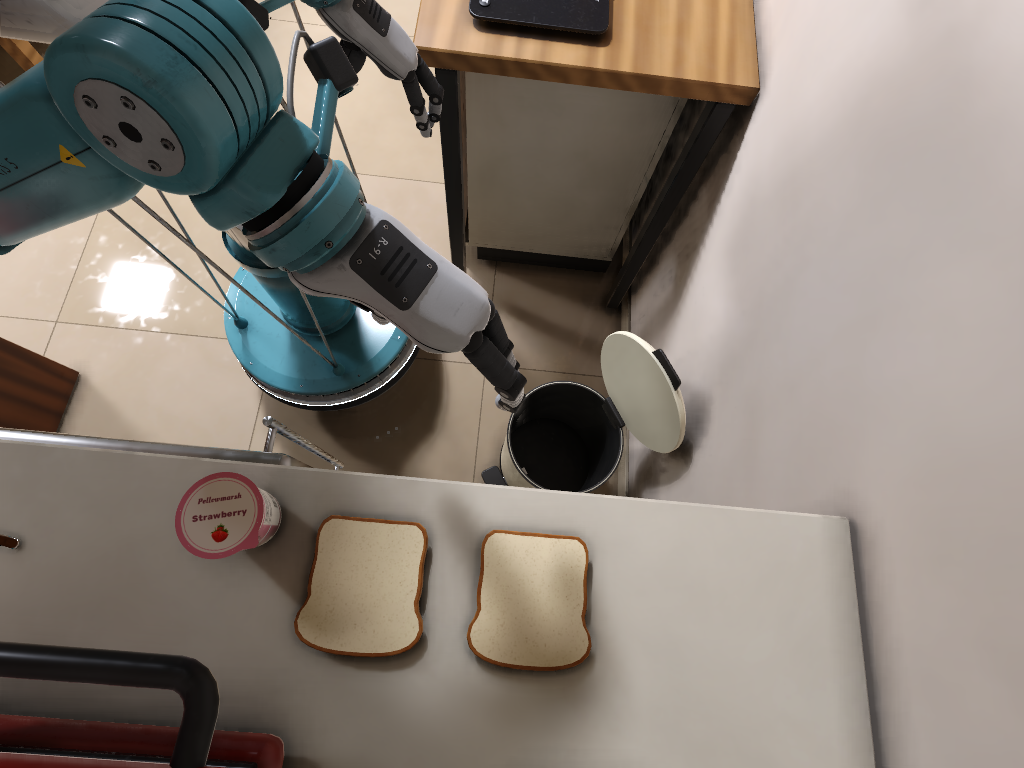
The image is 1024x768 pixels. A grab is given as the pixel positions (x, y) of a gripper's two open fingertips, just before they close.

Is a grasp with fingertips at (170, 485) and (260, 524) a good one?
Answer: No

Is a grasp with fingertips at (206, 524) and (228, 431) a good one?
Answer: No

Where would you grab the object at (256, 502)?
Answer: [[220, 571], [249, 465]]

